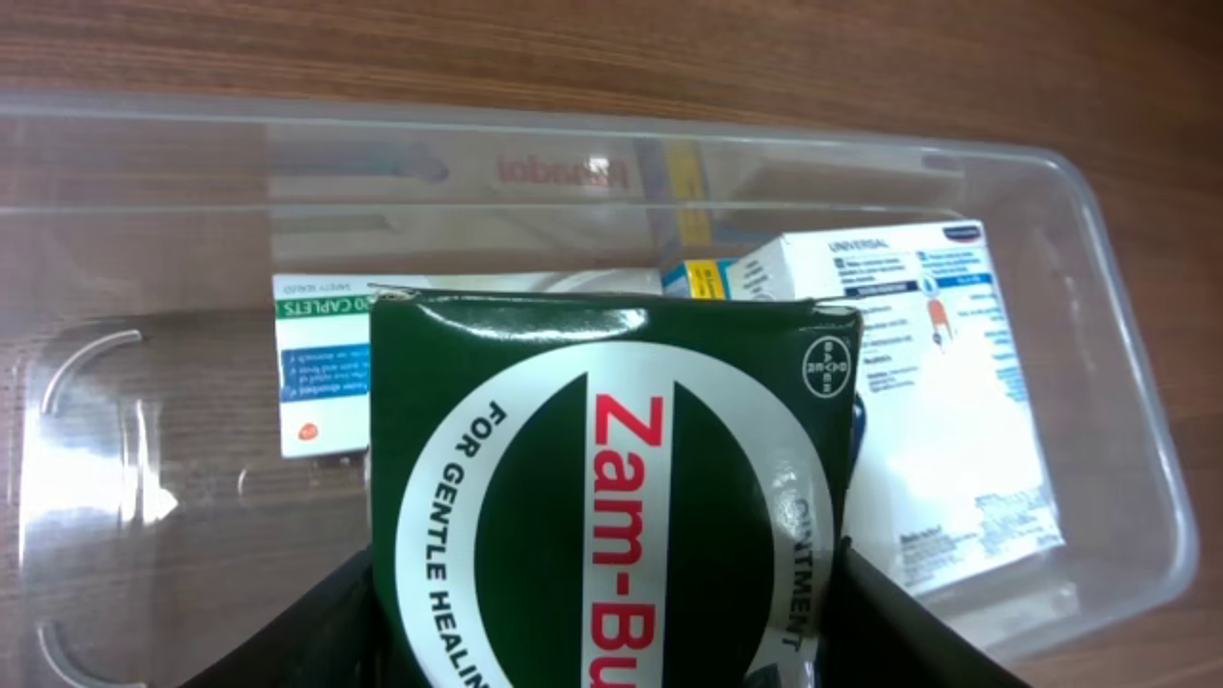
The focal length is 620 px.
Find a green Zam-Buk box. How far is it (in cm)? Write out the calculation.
Position in the image: (608, 430)
Edges: (372, 486), (840, 498)
Size in pixels = sqrt((840 - 372)**2 + (498 - 486)**2) = 468 px
Physical size ~ 5.6 cm
Depth = focal length * physical size / size in pixels = 620 * 5.6 / 468 = 7.4 cm
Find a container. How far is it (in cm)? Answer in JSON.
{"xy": [176, 197], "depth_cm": 19.5}
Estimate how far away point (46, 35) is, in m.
0.19
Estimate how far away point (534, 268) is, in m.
0.23
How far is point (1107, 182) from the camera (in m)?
0.37
